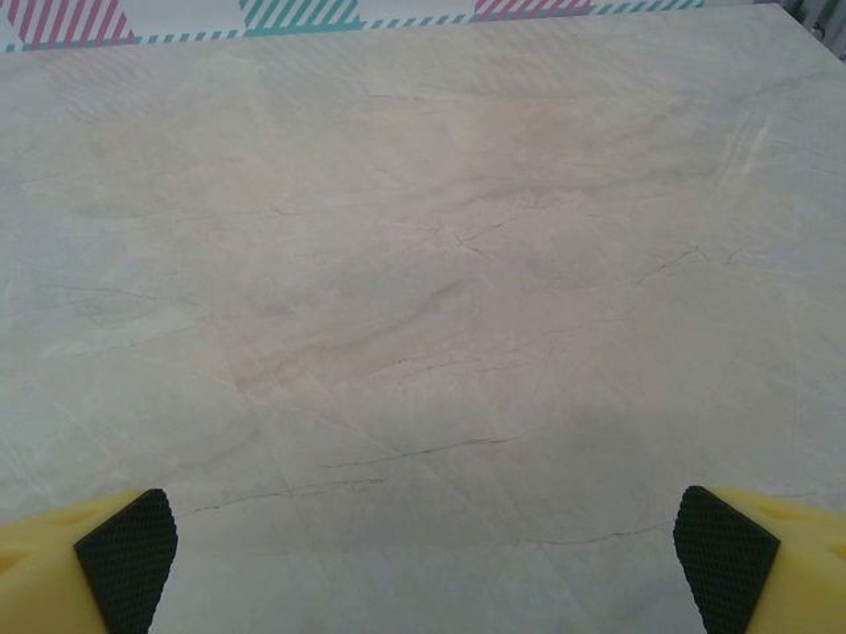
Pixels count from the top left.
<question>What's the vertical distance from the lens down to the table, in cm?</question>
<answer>15.9</answer>
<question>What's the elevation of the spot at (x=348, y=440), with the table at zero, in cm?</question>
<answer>0.0</answer>
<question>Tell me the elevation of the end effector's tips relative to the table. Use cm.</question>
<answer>6.4</answer>
